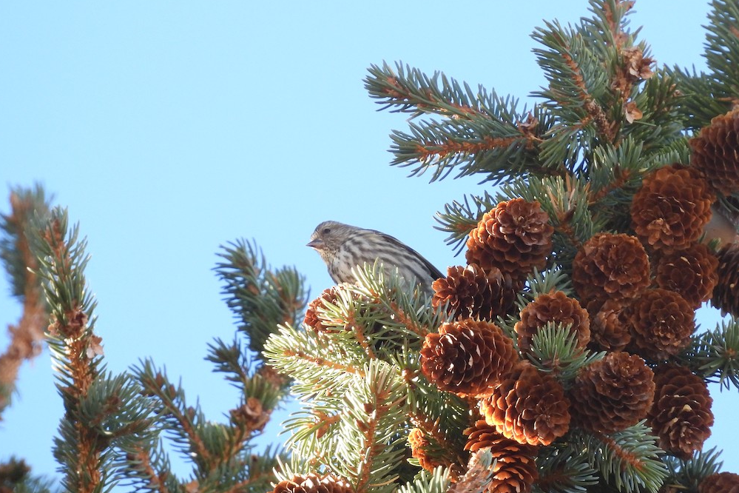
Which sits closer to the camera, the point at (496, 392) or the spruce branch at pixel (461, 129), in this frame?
The point at (496, 392) is closer to the camera.
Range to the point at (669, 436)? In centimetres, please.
Around 75.0 centimetres.
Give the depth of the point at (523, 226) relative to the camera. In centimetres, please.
About 77.5 centimetres from the camera.
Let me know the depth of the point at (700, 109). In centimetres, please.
89.0 centimetres.
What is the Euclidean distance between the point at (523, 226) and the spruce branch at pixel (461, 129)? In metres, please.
0.126 metres
